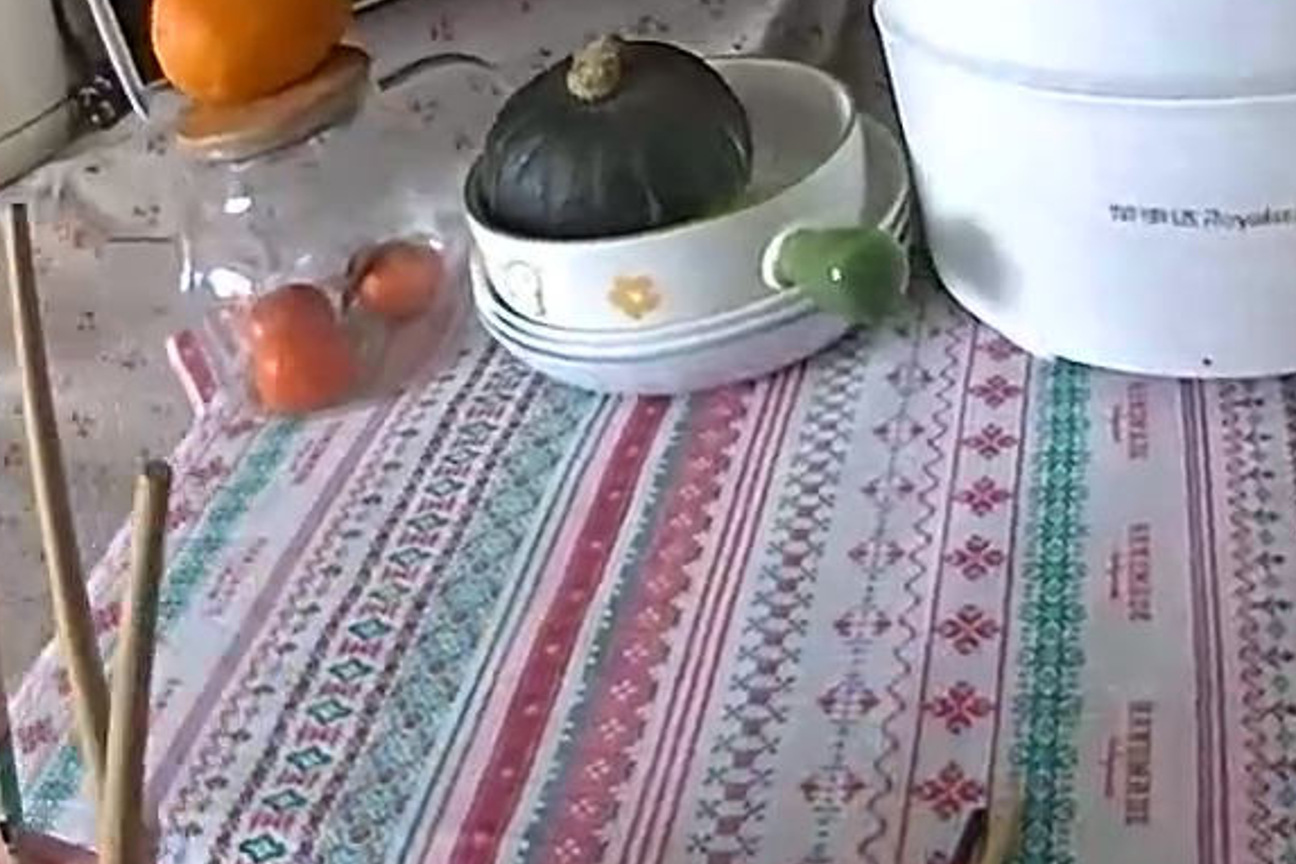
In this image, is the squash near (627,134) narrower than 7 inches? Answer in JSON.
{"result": true}
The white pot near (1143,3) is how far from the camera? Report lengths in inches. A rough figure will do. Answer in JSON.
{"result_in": 14}
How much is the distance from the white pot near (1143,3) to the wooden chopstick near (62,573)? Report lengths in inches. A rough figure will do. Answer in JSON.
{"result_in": 12}
